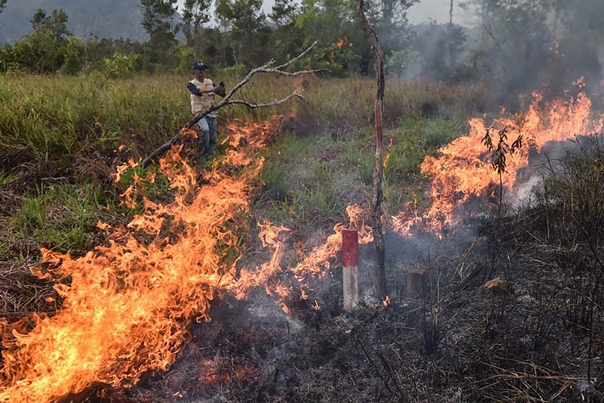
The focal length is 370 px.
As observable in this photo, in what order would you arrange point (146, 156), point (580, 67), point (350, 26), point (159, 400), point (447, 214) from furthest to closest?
point (350, 26) → point (580, 67) → point (146, 156) → point (447, 214) → point (159, 400)

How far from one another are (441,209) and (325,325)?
2500 mm

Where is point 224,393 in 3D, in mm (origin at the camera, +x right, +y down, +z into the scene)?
(-533, 1318, 2543)

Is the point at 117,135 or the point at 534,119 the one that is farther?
the point at 534,119

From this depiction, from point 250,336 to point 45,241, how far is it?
90.2 inches

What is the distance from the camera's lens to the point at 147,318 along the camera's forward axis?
2945 millimetres

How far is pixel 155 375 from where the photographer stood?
271 centimetres

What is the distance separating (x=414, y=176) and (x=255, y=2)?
2541 centimetres

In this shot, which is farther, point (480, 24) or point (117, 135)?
point (480, 24)

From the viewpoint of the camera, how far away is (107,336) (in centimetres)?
280

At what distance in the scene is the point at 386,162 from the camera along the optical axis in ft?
20.6

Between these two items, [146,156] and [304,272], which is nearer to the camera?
[304,272]

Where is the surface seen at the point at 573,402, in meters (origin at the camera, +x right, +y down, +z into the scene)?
(1.57, 1.16, 2.13)

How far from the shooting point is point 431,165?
6.27 m

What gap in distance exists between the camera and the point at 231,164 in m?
6.19

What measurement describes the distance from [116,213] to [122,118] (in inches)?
105

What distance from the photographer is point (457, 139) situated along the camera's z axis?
285 inches

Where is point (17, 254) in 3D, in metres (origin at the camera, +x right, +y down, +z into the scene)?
(-2.68, 0.50, 3.49)

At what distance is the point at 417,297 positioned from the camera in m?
3.38

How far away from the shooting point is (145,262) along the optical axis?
3.50 metres

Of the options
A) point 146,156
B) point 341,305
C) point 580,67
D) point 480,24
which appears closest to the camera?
point 341,305

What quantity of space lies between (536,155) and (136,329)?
21.4ft

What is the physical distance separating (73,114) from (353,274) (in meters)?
5.23
